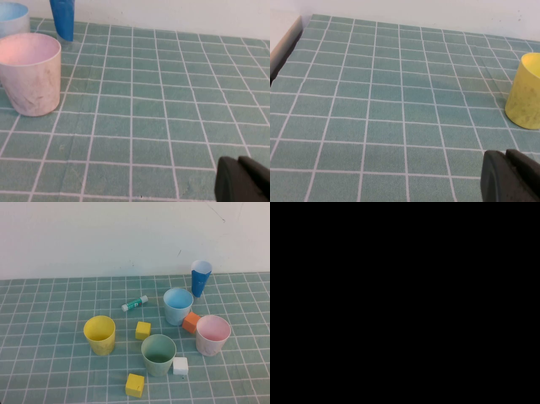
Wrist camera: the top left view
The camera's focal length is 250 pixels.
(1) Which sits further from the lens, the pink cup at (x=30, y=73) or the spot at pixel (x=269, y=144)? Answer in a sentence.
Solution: The spot at pixel (x=269, y=144), it's more distant.
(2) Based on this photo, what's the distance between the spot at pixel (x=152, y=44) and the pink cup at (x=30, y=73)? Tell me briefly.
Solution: Close to 28.4cm.
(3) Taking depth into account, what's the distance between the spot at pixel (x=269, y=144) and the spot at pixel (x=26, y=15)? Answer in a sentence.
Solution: It's about 34.7cm.
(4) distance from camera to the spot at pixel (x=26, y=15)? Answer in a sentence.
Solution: That's 32.9cm.
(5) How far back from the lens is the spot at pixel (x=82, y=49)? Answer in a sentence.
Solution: The depth is 43.0cm.
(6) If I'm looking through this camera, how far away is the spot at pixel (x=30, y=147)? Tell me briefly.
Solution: Looks like 28.0cm.
